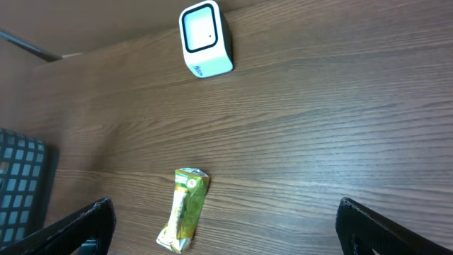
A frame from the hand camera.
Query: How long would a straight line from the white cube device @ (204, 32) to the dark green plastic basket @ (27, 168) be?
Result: Roughly 21.6 inches in a straight line.
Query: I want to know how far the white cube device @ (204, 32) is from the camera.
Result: About 17.4 inches from the camera.
